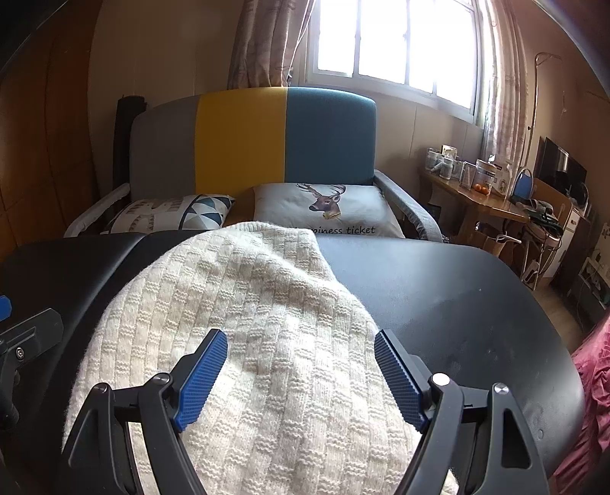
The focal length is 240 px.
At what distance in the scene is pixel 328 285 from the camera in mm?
299

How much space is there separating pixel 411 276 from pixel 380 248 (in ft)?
0.293

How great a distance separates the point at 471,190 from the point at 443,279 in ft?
2.834

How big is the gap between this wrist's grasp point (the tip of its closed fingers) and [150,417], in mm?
93

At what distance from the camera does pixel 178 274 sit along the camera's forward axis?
0.854 feet

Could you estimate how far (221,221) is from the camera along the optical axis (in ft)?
2.540

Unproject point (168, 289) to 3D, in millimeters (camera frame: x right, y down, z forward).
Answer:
(-157, 29, 245)

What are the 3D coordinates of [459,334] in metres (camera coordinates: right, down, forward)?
(0.226, 0.097, 0.265)

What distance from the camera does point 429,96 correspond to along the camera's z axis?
920 millimetres

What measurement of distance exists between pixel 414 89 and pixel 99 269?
1.539m

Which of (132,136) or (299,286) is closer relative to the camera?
(299,286)

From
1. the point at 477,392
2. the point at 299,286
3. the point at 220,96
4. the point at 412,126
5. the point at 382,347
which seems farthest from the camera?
the point at 412,126

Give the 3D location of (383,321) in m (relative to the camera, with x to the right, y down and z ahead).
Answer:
(0.110, 0.074, 0.288)

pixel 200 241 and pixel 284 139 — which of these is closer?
pixel 200 241

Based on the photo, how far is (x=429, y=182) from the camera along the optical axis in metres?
1.111

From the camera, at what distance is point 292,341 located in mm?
238

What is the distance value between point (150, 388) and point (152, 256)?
38.7cm

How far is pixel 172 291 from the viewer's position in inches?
9.73

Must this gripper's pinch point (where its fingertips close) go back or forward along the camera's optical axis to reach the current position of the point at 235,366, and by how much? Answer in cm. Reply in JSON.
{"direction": "forward", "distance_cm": 8.0}

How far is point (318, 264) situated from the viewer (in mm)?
340

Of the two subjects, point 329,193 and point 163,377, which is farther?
point 329,193

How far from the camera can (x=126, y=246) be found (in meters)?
0.395

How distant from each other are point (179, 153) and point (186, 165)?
0.064m

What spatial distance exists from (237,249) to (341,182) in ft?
2.270

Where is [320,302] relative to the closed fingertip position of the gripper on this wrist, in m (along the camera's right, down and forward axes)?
(0.023, 0.008, 0.147)

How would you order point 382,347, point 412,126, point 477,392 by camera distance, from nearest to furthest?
point 477,392
point 382,347
point 412,126

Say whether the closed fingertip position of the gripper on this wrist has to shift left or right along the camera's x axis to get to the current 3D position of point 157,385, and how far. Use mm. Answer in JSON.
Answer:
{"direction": "left", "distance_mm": 54}
